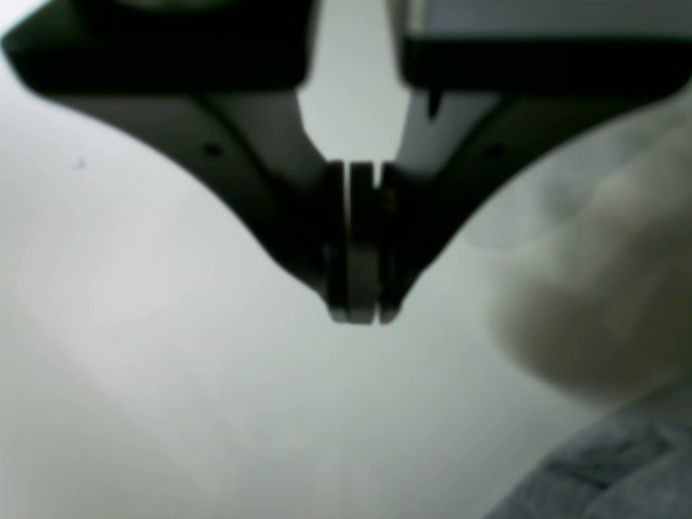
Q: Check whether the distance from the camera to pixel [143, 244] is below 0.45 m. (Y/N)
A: Y
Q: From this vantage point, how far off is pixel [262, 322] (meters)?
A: 0.19 m
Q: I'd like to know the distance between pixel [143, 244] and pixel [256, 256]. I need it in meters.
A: 0.06 m
